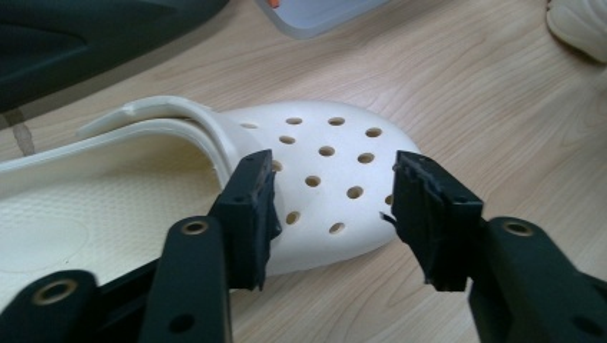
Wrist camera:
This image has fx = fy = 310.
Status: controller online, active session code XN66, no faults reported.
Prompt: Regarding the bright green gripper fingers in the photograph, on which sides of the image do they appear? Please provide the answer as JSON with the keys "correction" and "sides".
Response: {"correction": "The gripper fingers are black, not bright green.", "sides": ["left", "right"]}

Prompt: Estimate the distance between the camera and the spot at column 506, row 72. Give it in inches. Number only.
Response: 12.2

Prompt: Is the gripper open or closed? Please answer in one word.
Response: Open

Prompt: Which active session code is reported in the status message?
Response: The active session code is XN66.

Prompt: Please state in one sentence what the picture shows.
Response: A black two-fingered gripper is positioned over the perforated toe of a white clog on a light wood-grain surface, with parts of other objects visible at the edges.

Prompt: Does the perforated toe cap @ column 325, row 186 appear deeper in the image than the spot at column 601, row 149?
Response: no

